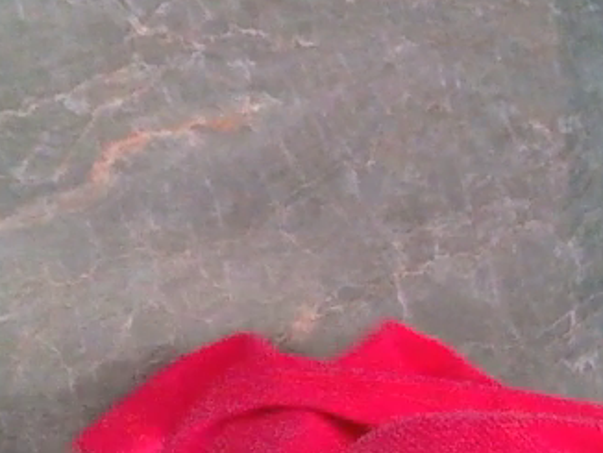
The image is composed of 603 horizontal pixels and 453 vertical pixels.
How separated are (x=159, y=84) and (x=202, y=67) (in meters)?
0.023

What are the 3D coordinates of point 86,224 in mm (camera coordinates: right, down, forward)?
(-85, -1, 294)

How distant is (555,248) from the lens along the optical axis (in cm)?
44.3

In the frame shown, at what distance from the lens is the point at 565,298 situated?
440 mm

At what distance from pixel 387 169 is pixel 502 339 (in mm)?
118

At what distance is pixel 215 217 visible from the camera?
0.325m

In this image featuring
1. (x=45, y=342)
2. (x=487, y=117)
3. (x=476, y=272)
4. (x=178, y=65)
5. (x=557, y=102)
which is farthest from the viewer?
(x=557, y=102)

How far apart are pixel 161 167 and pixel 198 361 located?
0.279 feet

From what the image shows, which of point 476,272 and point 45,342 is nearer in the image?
point 45,342

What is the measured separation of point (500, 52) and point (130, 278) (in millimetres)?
275

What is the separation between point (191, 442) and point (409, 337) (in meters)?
0.142

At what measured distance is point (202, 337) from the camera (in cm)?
31.1

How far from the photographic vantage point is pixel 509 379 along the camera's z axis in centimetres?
40.2

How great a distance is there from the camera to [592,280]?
0.456 m

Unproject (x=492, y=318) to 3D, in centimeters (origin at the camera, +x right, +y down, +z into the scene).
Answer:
(10.8, 5.2, 40.3)

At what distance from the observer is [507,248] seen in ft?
1.378

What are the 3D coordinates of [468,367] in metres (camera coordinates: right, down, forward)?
(0.083, 0.069, 0.354)

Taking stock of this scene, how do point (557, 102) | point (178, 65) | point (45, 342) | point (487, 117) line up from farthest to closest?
point (557, 102), point (487, 117), point (178, 65), point (45, 342)

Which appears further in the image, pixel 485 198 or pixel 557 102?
pixel 557 102

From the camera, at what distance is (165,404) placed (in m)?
0.278

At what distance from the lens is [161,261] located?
308mm

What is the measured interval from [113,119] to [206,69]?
52mm
